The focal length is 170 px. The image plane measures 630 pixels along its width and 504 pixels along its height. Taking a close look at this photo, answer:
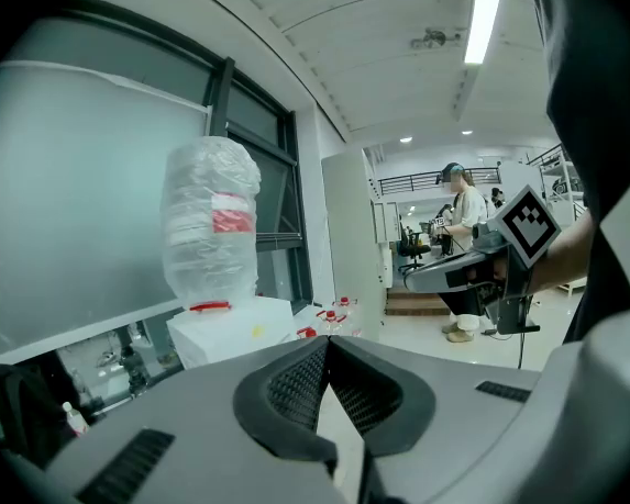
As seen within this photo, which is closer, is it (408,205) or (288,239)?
(288,239)

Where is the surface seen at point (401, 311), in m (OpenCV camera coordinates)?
(1.202, 0.832, 2.040)

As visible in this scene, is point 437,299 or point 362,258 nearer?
point 362,258

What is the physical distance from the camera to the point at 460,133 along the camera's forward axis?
2034mm

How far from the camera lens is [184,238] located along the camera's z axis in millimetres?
356

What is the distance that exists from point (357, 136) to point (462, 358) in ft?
12.421

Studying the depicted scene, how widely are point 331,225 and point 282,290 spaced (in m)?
0.975

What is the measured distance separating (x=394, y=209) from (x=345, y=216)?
25.09 inches

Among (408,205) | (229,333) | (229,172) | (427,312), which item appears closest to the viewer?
(229,333)

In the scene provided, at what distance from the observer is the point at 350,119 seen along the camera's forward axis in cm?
245.8

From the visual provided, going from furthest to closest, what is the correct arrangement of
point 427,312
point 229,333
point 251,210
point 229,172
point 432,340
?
point 427,312, point 432,340, point 251,210, point 229,172, point 229,333

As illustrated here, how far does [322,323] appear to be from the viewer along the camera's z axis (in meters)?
1.233

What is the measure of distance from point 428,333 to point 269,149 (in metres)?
2.526

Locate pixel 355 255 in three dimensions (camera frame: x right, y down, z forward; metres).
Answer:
(0.403, 0.032, 1.604)

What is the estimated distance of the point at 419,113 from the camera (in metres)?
2.125

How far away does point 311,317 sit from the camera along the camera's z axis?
1.531 m

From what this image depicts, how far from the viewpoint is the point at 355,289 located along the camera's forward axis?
162.8 centimetres

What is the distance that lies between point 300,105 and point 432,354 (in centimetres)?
312.4

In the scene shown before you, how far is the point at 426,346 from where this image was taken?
4.156 ft

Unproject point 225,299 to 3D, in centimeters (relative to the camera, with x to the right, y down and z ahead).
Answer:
(-25.1, 13.1, 42.7)

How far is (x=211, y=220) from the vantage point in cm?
38.9

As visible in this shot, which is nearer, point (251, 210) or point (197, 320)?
point (197, 320)

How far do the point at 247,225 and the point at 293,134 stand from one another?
1904mm
